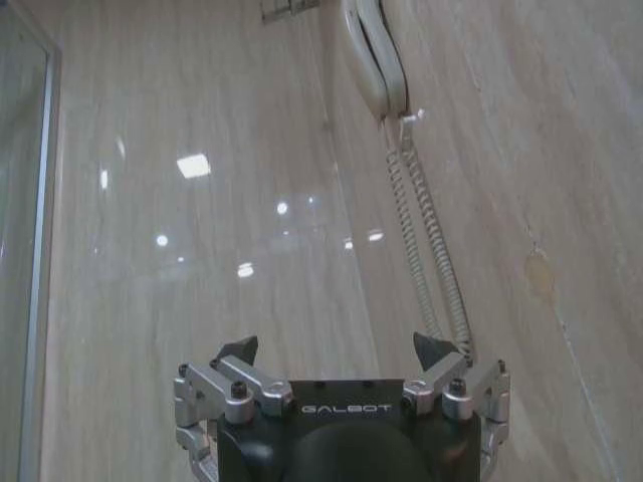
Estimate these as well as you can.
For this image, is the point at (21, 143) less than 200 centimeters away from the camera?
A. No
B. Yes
B
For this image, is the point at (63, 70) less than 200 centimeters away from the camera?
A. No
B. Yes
B
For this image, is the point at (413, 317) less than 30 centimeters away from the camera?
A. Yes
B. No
B
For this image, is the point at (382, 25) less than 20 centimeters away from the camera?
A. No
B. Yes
A
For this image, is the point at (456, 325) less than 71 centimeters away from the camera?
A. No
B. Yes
B
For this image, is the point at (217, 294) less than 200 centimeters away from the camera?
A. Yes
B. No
A
